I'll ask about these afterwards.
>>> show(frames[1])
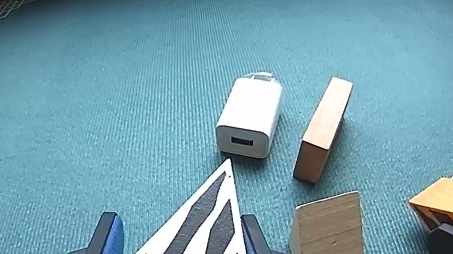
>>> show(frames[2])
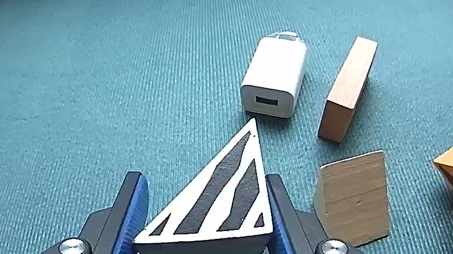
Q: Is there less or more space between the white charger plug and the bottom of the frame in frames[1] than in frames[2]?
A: less
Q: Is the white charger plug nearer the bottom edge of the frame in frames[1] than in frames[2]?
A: yes
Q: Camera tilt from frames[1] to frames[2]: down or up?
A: down
